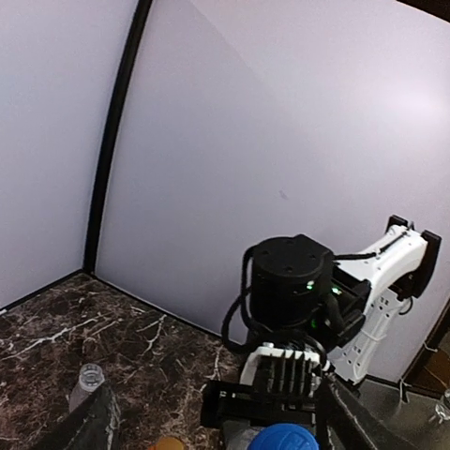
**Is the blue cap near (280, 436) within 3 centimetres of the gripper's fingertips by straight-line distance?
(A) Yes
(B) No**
(B)

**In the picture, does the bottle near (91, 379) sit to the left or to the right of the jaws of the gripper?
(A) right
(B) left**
(B)

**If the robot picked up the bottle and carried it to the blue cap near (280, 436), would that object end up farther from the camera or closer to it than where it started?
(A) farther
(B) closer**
(B)

